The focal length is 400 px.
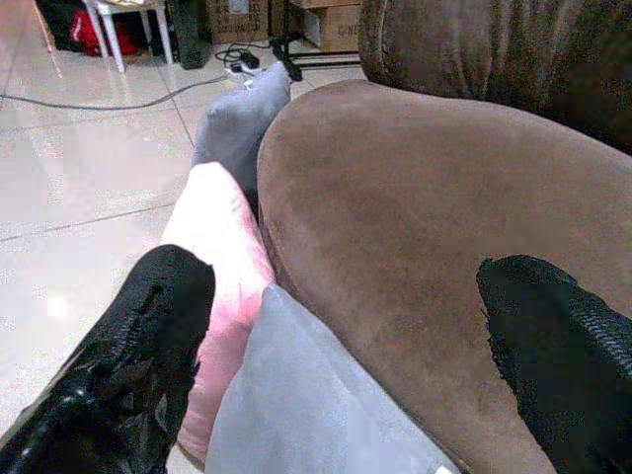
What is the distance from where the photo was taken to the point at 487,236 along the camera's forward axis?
0.370 m

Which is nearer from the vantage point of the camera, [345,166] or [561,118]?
[345,166]

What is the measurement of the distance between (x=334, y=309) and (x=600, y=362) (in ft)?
0.933

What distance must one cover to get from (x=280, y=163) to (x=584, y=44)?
0.479 meters

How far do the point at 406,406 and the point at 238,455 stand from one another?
0.438ft

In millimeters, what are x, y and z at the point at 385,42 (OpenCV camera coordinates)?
(107, -310, 646)

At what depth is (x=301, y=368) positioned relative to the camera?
28.7 cm

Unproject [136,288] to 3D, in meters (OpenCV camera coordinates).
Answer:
(-0.034, 0.010, 0.076)

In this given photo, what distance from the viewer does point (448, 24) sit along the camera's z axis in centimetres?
62.3

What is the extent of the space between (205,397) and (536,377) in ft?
1.417

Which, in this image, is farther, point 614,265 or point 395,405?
point 614,265

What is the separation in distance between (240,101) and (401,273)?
39.9cm

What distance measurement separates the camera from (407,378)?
29.7 cm

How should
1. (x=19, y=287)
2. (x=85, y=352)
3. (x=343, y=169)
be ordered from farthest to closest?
(x=19, y=287), (x=343, y=169), (x=85, y=352)

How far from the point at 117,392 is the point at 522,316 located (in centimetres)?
7.7

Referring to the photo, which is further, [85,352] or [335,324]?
[335,324]

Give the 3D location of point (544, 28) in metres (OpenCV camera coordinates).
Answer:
(0.339, -0.312, 0.604)

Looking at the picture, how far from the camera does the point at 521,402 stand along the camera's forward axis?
0.286ft

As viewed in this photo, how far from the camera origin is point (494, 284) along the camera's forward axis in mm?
99

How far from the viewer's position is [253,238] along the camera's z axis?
458 millimetres

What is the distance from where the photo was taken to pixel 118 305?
72 mm

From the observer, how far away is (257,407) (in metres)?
0.304

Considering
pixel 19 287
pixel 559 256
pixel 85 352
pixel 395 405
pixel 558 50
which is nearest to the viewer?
pixel 85 352
